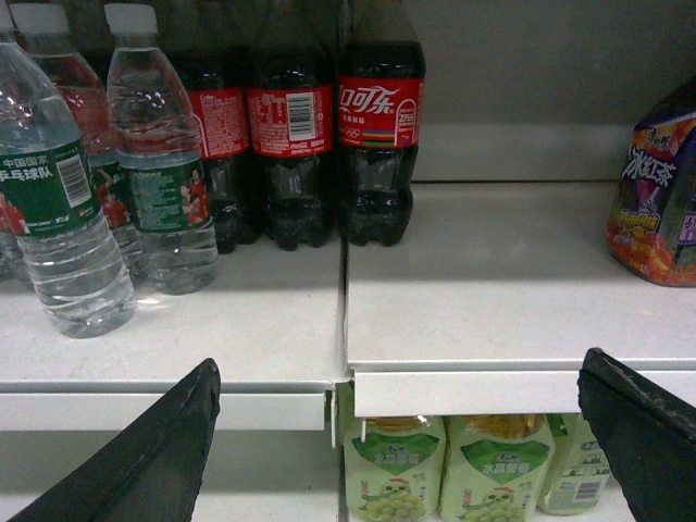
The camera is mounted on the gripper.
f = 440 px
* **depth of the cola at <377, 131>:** 38.3 centimetres
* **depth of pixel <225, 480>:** 49.8 centimetres
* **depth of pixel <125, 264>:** 35.0 centimetres
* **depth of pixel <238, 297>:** 38.4 centimetres
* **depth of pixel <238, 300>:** 38.1 centimetres
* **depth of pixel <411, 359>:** 30.3 centimetres
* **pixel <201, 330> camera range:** 34.7 centimetres
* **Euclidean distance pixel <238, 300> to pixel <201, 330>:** 4.5 centimetres
